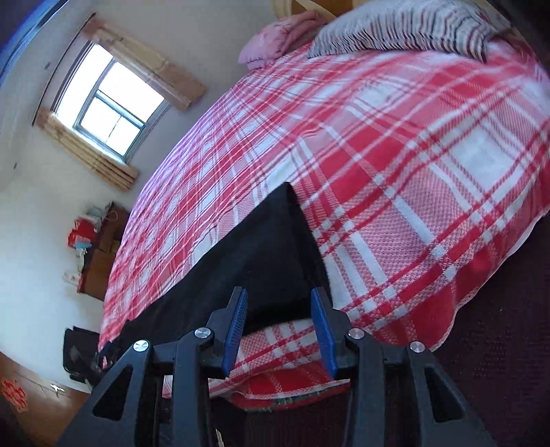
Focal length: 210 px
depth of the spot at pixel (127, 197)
2.311 m
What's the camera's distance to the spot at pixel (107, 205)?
2.217 m
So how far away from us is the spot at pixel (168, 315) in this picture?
0.307 m
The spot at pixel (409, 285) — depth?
0.099 m
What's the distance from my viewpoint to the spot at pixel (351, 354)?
0.067 m
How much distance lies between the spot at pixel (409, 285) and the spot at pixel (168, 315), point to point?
0.346 m
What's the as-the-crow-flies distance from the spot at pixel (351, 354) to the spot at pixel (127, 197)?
3.085 m
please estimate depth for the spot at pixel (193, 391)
0.047 m
